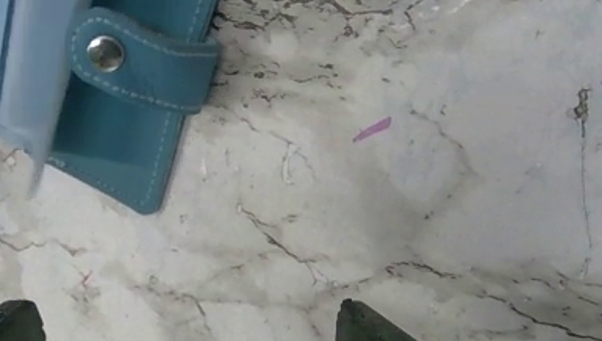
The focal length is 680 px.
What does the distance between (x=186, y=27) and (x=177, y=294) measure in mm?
89

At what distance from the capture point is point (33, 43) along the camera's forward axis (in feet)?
0.61

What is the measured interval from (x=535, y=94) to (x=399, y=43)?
0.117 ft

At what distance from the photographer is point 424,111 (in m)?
0.18

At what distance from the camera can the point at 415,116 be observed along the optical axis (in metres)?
0.18

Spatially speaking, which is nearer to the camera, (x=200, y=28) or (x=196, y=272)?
(x=200, y=28)

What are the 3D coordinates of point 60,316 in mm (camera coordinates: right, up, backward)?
(-95, -58, -256)

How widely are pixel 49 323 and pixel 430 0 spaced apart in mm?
186

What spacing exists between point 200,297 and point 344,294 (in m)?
0.05

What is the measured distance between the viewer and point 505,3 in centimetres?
17.0

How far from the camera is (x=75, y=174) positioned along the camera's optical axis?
22.9 centimetres

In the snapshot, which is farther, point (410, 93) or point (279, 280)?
point (279, 280)

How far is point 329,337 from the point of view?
0.20 meters

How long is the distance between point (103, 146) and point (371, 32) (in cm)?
9.3

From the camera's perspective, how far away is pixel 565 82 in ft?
0.55

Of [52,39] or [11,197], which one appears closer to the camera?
[52,39]

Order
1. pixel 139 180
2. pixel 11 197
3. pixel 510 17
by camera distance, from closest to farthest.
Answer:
pixel 510 17
pixel 139 180
pixel 11 197

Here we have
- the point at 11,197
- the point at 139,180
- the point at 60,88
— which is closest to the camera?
the point at 60,88

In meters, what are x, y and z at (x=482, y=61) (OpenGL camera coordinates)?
(0.043, 0.026, -0.174)

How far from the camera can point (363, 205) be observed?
0.19 meters

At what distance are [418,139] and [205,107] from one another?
0.07 metres

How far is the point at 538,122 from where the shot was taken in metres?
0.17

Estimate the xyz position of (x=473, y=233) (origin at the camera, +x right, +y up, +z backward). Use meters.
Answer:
(0.043, -0.017, -0.180)
